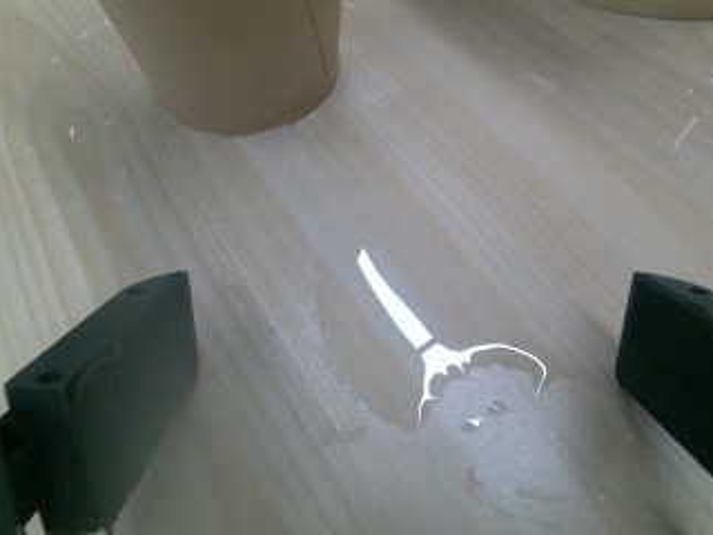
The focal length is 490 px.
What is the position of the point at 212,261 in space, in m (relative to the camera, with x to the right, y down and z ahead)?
(-0.033, -0.001, 0.114)

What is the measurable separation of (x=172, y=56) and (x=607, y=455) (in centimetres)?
12.4

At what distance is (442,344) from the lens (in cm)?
10.3

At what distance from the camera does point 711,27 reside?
0.150 m

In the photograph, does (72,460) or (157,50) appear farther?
(157,50)

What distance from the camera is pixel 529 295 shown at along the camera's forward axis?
0.108 metres

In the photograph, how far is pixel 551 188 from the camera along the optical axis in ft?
0.400

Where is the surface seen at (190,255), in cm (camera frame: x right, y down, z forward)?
(-3.9, -0.3, 11.5)

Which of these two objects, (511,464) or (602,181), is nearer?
(511,464)

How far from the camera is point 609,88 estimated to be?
13.8 centimetres

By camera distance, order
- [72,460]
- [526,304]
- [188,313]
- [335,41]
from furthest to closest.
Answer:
[335,41] → [526,304] → [188,313] → [72,460]

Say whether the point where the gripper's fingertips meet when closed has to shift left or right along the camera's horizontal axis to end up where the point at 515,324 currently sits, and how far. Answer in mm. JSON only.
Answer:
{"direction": "right", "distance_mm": 25}

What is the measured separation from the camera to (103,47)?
0.150 m

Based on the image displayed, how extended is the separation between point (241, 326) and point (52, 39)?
0.119m

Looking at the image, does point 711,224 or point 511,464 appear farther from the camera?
point 711,224

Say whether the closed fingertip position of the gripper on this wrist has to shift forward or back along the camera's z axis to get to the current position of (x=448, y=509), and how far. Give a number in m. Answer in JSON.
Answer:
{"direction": "back", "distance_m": 0.024}

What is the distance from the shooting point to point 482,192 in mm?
122

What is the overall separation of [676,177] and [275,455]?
11.9 centimetres

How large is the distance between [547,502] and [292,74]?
4.30 inches

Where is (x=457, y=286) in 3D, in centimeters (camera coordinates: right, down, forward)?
(2.3, 0.4, 11.0)

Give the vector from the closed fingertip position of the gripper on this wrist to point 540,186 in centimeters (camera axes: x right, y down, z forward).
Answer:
(3.7, -2.7, 1.0)

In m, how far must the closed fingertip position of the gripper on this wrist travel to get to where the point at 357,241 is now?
0.016

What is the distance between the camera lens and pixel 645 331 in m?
0.079

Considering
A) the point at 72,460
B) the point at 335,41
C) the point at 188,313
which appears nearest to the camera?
the point at 72,460

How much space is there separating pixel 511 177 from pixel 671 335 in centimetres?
6.1

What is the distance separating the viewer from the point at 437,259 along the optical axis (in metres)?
0.113
